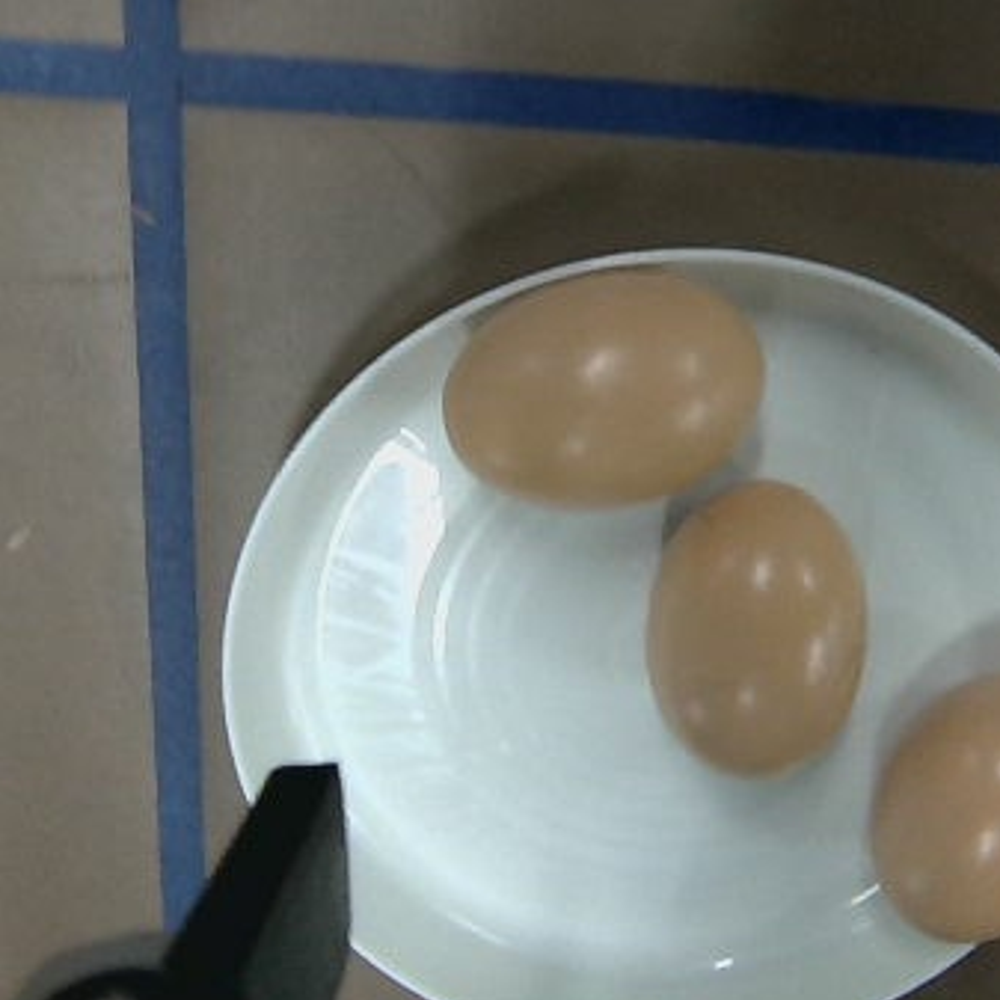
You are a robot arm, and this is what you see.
| the egg near (755,624) width (real) | 4.3 centimeters |
| further back: the plate near (440,740) or the egg near (755,624) | The plate |
| point-to-point distance the plate near (440,740)–the egg near (755,624) | 8.2 centimeters |
